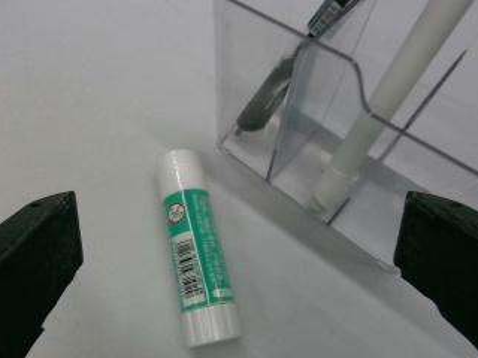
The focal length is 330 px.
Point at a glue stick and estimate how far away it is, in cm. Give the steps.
Position in the image: (196, 246)
Opposite edges: (172, 250), (219, 241)
Size in the image = sqrt((219 - 172)^2 + (250 - 241)^2) = 48 px
Physical size ≈ 2.3 cm
Distance = focal length * physical size / size in the image = 330 * 2.3 / 48 = 15.8 cm
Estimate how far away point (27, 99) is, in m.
0.235
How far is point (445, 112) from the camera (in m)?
0.214
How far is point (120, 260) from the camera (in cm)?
17.5
